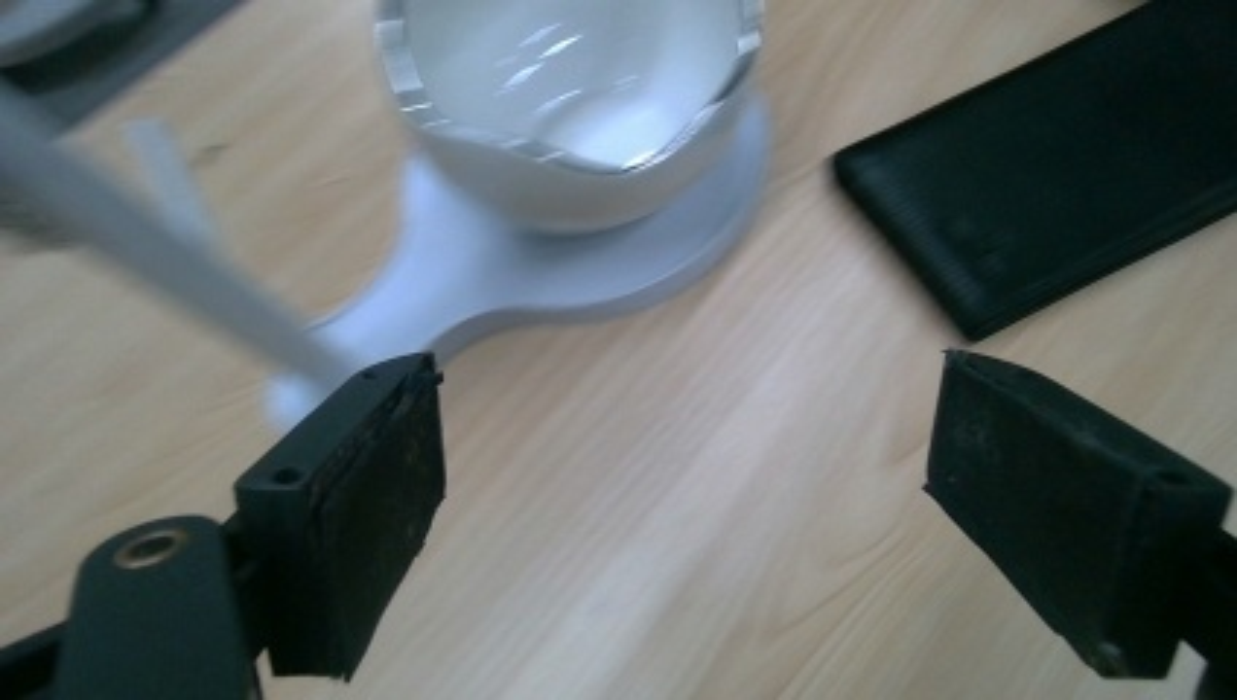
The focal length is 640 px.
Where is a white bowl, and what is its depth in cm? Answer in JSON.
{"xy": [570, 97], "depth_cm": 29.2}
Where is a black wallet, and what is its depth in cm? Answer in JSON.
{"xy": [1054, 173], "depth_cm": 23.9}
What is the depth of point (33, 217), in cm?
14.3
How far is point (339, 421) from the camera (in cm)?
7.6
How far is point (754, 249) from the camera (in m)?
0.264
